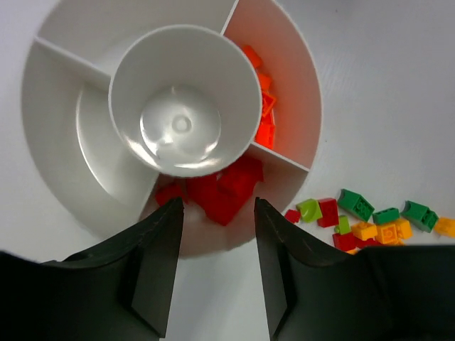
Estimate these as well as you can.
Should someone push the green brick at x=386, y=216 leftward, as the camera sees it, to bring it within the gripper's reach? Yes
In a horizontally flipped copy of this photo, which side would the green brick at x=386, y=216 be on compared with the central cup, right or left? Left
